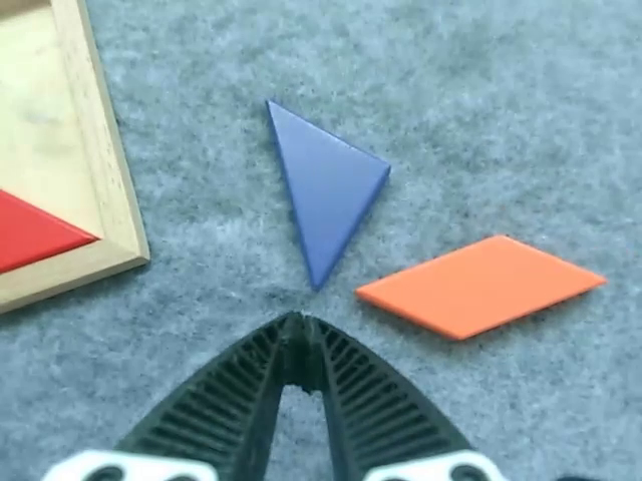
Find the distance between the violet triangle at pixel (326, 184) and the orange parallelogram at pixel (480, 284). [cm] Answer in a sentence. I'd say 5.9 centimetres.
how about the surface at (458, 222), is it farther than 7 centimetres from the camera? Yes
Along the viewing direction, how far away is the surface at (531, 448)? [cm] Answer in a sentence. It's 14.0 centimetres away.
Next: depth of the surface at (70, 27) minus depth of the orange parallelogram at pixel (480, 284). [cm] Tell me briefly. Around 2.5 centimetres, I think.
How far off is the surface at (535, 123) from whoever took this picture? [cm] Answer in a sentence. I'd say 16.4 centimetres.
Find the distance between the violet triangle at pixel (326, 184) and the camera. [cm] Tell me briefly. Around 15.0 centimetres.
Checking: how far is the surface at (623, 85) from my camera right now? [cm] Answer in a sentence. It's roughly 16.7 centimetres from the lens.
